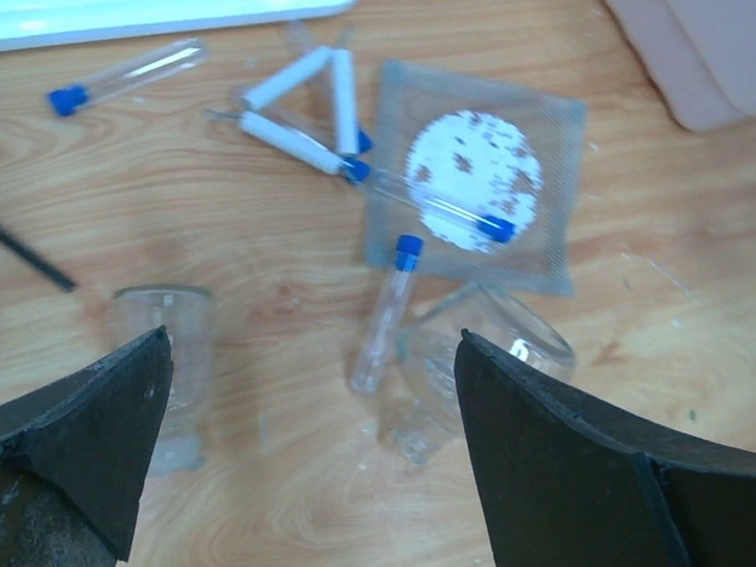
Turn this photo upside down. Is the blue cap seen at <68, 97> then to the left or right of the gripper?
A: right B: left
A
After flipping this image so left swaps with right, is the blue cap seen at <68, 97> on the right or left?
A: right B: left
A
